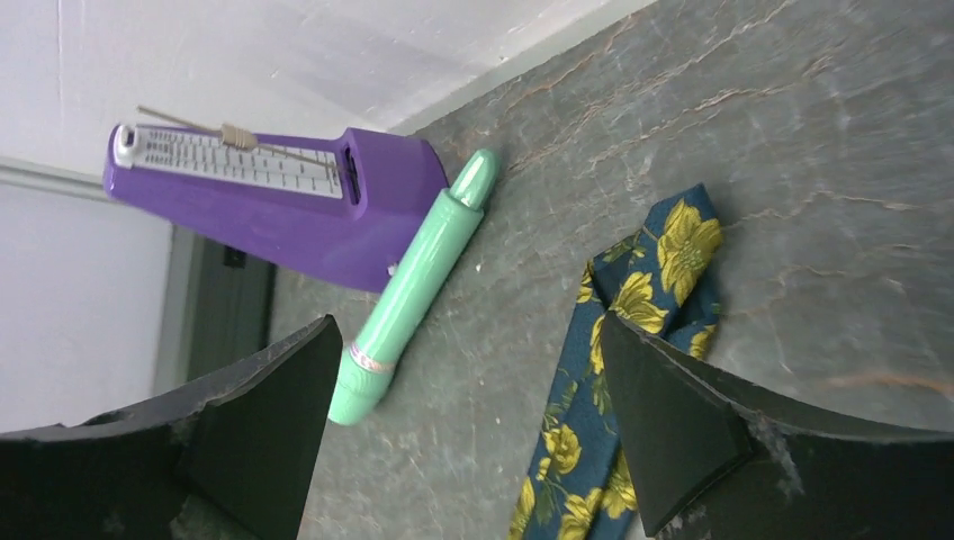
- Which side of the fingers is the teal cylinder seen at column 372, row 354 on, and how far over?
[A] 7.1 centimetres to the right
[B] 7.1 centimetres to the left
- [B]
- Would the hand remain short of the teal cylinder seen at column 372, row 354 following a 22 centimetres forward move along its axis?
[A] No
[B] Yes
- [A]
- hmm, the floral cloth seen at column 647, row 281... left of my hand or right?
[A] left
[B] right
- [B]
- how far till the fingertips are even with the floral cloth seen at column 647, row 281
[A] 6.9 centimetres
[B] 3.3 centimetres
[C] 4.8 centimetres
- [C]
